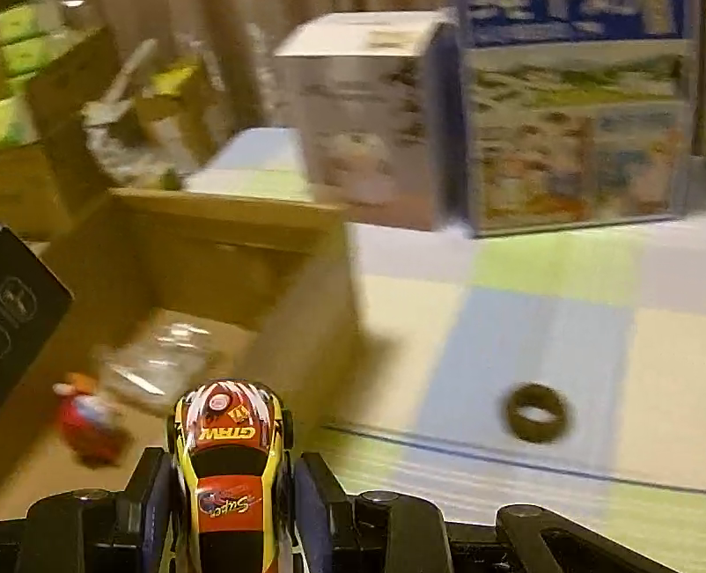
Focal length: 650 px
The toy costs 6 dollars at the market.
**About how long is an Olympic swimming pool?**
An Olympic swimming pool is 50 metres long.

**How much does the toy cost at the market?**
It costs 6 dollars.

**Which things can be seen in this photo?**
There is a toy car, a black gripper, an open cardboard box, a dark ring, some upright packages and a checked cloth.

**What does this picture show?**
A black gripper holds a small red and yellow toy car near an open cardboard box on a table with a checked cloth.

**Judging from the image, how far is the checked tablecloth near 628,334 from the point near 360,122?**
30 cm

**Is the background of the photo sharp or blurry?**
Blurry

